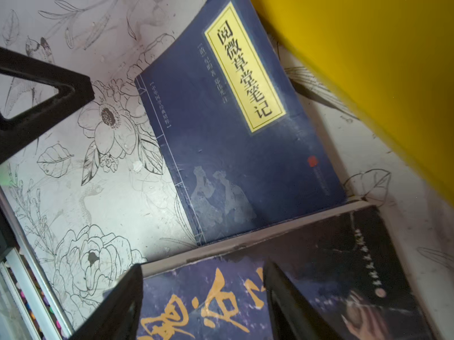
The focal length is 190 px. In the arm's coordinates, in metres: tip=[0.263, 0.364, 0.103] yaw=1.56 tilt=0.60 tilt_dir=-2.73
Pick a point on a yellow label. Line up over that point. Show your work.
Yellow label: at (252, 86)
Where the gripper would land: (225, 231)
Error right in the picture: about 0.027 m
Error up in the picture: about 0.116 m
Picture right, in the arm's axes = (cos(yaw), sin(yaw)) = (cos(1.56), sin(1.56)) = (0.011, 1.000)
Picture up, in the arm's axes = (-sin(yaw), cos(yaw)) = (-1.000, 0.011)
Move = error right * picture right + error up * picture up = 0.027 * (0.011, 1.000) + 0.116 * (-1.000, 0.011) = (-0.116, 0.028) m
Goal = tip + move = (0.263, 0.364) + (-0.116, 0.028) = (0.147, 0.392) m
Distance to move = sqrt((-0.116)^2 + 0.028^2) = 0.119 m
Already lined up (within 0.02 m)? 0.119 >= 0.02, so no
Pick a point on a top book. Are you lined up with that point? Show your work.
Top book: at (254, 176)
Where the gripper would land: (225, 231)
Error right in the picture: about 0.026 m
Error up in the picture: about 0.047 m
Picture right, in the arm's axes = (cos(yaw), sin(yaw)) = (cos(1.56), sin(1.56)) = (0.011, 1.000)
Picture up, in the arm's axes = (-sin(yaw), cos(yaw)) = (-1.000, 0.011)
Move = error right * picture right + error up * picture up = 0.026 * (0.011, 1.000) + 0.047 * (-1.000, 0.011) = (-0.047, 0.027) m
Goal = tip + move = (0.263, 0.364) + (-0.047, 0.027) = (0.216, 0.391) m
Distance to move = sqrt((-0.047)^2 + 0.027^2) = 0.054 m
Lined up (within 0.02 m)? 0.054 >= 0.02, so no
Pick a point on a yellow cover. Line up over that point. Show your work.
Yellow cover: at (393, 54)
Where the gripper would land: (225, 231)
Error right in the picture: about 0.130 m
Error up in the picture: about 0.131 m
Picture right, in the arm's axes = (cos(yaw), sin(yaw)) = (cos(1.56), sin(1.56)) = (0.011, 1.000)
Picture up, in the arm's axes = (-sin(yaw), cos(yaw)) = (-1.000, 0.011)
Move = error right * picture right + error up * picture up = 0.130 * (0.011, 1.000) + 0.131 * (-1.000, 0.011) = (-0.130, 0.131) m
Goal = tip + move = (0.263, 0.364) + (-0.130, 0.131) = (0.133, 0.495) m
Distance to move = sqrt((-0.130)^2 + 0.131^2) = 0.185 m
Already lined up (within 0.02 m)? 0.185 >= 0.02, so no
